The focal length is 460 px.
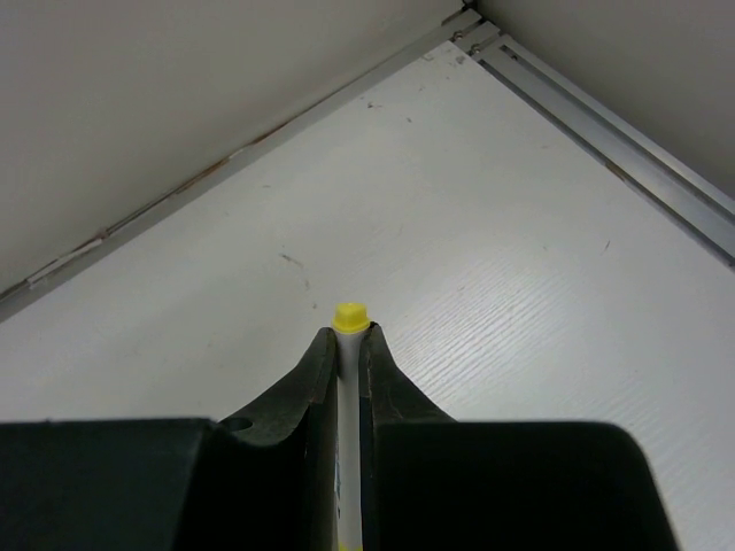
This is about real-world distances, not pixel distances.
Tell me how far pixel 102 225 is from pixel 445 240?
34.7 centimetres

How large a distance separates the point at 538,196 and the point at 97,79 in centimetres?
36.9

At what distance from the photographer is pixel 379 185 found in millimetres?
407

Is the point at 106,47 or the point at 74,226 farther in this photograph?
the point at 74,226

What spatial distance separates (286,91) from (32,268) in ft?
1.023

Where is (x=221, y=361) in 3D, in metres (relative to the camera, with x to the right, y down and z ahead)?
(-0.120, 0.066, 0.365)

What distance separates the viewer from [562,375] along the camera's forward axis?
1.028 feet

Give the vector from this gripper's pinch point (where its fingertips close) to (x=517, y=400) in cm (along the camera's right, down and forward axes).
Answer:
(10.7, 6.4, 16.3)

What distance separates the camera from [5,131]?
35.1cm

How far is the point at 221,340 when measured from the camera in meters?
0.373

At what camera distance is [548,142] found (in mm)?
393

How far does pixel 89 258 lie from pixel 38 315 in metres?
0.067

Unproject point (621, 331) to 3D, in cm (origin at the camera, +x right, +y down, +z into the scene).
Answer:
(17.8, 3.7, 31.9)

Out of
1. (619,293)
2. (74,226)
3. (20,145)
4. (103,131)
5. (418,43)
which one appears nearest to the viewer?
(619,293)

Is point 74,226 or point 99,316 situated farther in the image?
point 74,226

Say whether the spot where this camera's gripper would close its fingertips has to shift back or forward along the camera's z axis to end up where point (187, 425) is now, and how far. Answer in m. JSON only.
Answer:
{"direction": "back", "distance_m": 0.115}

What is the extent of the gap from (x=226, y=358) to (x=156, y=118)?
23.0cm

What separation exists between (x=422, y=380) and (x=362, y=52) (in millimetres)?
348

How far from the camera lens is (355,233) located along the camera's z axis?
0.391m

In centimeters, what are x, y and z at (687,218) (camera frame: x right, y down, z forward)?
(24.6, -4.7, 34.7)

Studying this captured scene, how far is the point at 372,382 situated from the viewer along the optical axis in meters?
0.095

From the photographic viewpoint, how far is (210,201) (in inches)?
17.20

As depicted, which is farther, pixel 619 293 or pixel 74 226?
pixel 74 226

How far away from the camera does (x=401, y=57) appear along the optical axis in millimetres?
476

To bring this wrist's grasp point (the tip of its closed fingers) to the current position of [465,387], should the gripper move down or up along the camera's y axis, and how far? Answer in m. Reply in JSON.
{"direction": "down", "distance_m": 0.058}

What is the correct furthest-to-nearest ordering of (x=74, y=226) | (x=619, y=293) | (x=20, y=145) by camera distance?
1. (x=74, y=226)
2. (x=20, y=145)
3. (x=619, y=293)

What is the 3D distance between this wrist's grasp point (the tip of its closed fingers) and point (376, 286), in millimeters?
219
